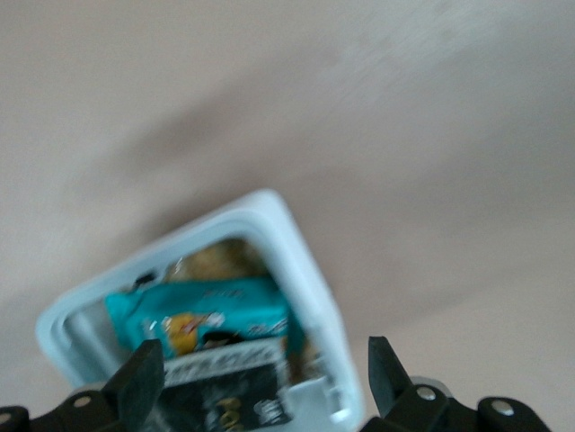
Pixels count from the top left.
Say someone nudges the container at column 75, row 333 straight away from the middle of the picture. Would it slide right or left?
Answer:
left
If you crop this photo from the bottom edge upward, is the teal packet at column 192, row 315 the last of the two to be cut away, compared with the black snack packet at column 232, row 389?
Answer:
yes
